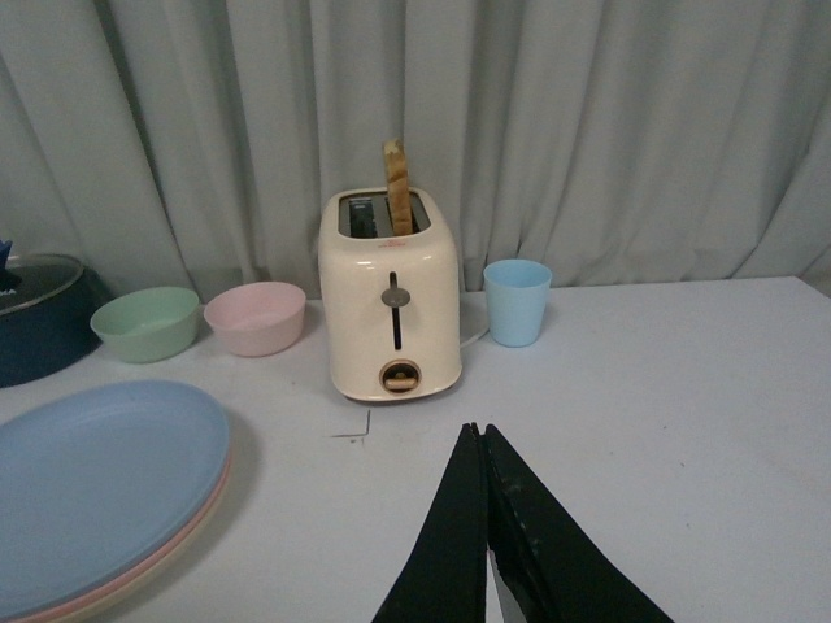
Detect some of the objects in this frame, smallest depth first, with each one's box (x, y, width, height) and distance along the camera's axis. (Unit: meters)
pink plate: [10, 456, 221, 167], 0.320 m
cream toaster: [318, 187, 144, 214], 0.425 m
blue plate: [0, 380, 230, 240], 0.438 m
bread slice: [383, 139, 30, 97], 0.480 m
light blue cup: [483, 260, 69, 87], 0.562 m
dark blue pot: [0, 254, 109, 134], 0.566 m
gray curtain: [0, 0, 831, 300], 0.577 m
pink bowl: [204, 282, 102, 75], 0.671 m
green bowl: [90, 287, 110, 76], 0.674 m

